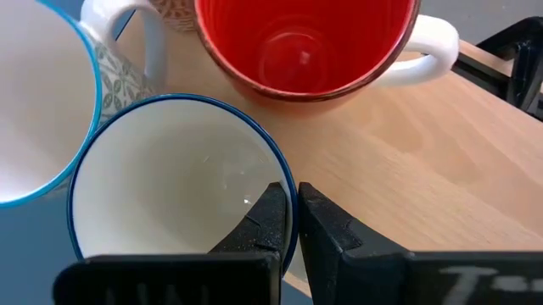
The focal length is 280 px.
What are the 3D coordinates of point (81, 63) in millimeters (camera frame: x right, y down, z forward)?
(-84, -40, 122)

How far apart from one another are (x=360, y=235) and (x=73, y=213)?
10.1 centimetres

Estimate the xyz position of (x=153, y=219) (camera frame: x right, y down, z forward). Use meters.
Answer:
(-0.050, 0.028, 0.119)

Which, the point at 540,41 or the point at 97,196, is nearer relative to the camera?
the point at 97,196

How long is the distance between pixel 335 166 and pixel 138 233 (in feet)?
0.48

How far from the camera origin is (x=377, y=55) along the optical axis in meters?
0.12

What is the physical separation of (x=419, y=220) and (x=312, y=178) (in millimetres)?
87

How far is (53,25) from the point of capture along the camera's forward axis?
4.74 inches

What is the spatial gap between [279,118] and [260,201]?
0.14m

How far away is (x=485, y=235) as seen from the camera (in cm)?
20.4

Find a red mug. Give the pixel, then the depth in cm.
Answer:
[306, 42], 20.2 cm

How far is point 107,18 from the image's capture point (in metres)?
0.12

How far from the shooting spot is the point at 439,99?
20.9 cm

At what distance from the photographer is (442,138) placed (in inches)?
8.23

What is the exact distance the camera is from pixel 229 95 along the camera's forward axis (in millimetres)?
224

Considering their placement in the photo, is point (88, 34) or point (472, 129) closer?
point (88, 34)

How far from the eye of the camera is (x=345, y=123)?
216 mm

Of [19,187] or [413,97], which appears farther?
[413,97]
